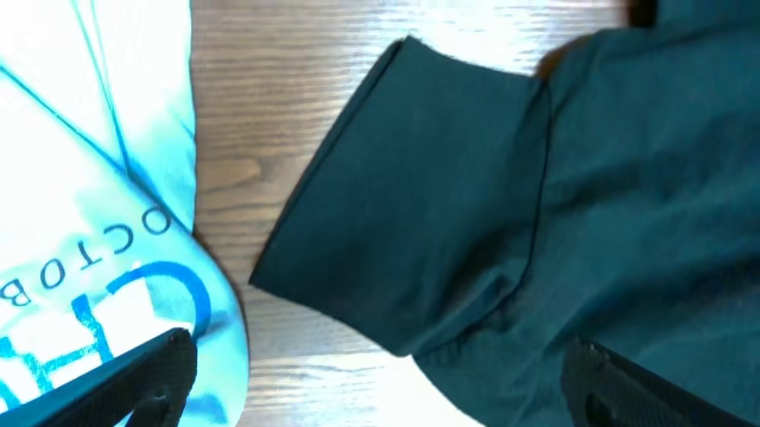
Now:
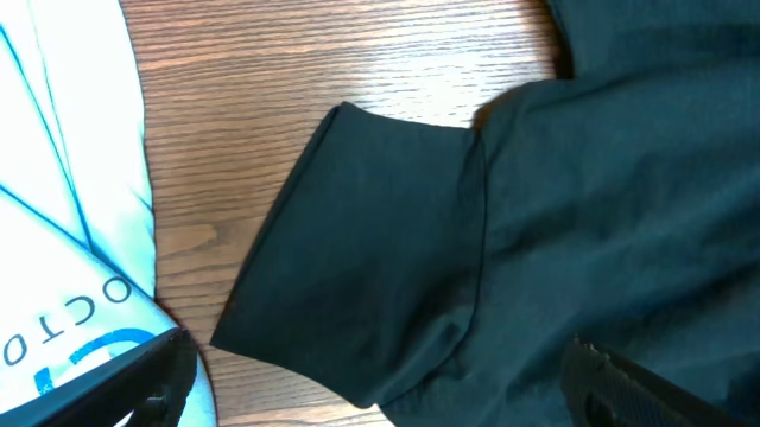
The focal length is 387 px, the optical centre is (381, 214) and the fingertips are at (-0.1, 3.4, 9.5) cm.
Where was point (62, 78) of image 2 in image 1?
out of view
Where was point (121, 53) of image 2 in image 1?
out of view
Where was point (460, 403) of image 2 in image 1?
[500, 356]
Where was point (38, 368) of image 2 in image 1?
[76, 294]
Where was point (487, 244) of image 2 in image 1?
[544, 198]
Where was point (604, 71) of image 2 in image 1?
[688, 20]
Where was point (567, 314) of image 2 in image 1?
[612, 276]
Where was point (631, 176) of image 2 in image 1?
[701, 136]
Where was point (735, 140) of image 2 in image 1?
out of view
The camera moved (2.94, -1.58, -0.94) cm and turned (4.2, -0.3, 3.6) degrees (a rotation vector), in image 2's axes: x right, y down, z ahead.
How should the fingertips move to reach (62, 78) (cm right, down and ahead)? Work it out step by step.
In image 1: out of view, so can't triangulate
Depth by eye: about 19.7 cm
Right of the camera: about -16.5 cm
Down from the camera: about -7.0 cm
From the fingertips = (right, down, depth) - fingertips = (-16.5, -7.0, 19.7) - (-0.1, 3.4, 9.5) = (-16.4, -10.4, 10.2) cm
Would the fingertips close on that exact spot? no
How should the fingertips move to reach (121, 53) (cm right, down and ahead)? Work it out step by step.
In image 1: out of view, so can't triangulate
Depth by eye: about 20.1 cm
Right of the camera: about -13.7 cm
Down from the camera: about -8.5 cm
From the fingertips = (right, down, depth) - fingertips = (-13.7, -8.5, 20.1) - (-0.1, 3.4, 9.5) = (-13.6, -11.9, 10.6) cm
Would the fingertips close on that exact spot? no
